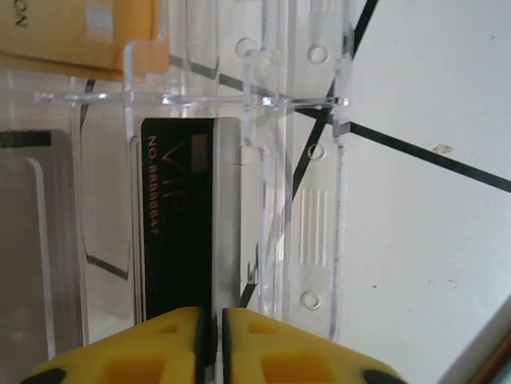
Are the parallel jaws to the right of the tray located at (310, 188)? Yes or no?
no
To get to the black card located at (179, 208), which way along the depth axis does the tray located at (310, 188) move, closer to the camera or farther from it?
closer
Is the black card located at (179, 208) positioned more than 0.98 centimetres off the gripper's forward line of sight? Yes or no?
yes
